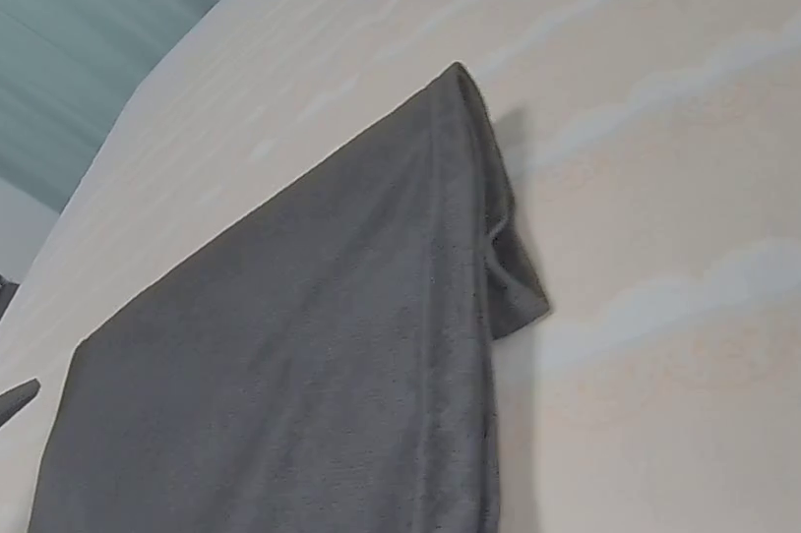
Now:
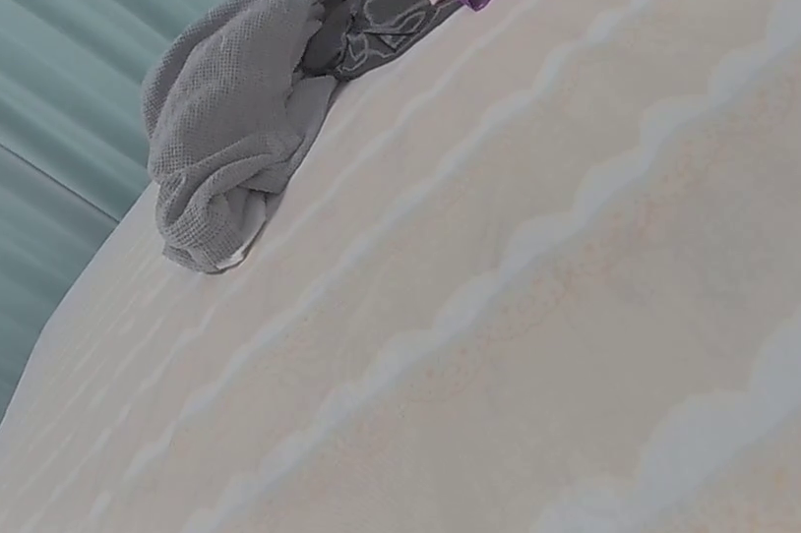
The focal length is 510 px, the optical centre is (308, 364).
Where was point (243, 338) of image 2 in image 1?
[437, 7]
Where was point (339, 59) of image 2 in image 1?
out of view
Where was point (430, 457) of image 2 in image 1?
[631, 33]
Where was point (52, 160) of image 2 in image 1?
out of view
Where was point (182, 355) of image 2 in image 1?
[360, 34]
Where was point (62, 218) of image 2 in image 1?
out of view
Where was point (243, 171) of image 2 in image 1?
out of view
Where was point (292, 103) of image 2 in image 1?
out of view
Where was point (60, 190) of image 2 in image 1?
out of view
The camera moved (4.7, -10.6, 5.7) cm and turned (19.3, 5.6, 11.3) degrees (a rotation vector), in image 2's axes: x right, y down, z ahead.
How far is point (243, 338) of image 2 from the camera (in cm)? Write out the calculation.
In image 1: (437, 7)
Lens distortion: too large to triangulate
Depth ~ 26.0 cm
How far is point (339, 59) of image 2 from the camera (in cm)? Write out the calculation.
In image 1: out of view, so can't triangulate
Depth ~ 36.2 cm
